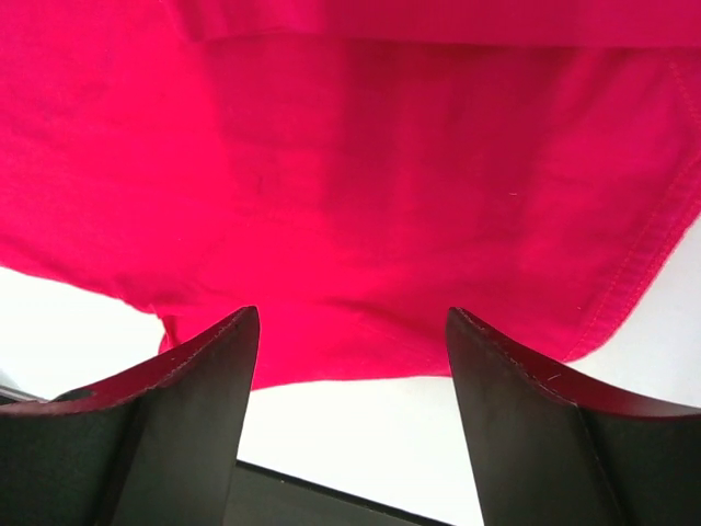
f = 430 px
I'm checking: pixel (454,39) further than 6 centimetres from the camera?
Answer:
Yes.
Estimate the camera's range to pixel (25,274). Round it.
Answer:
30 centimetres.
Please determine how far apart pixel (25,274) and pixel (611,285) are. Round it.
Answer:
36 centimetres.
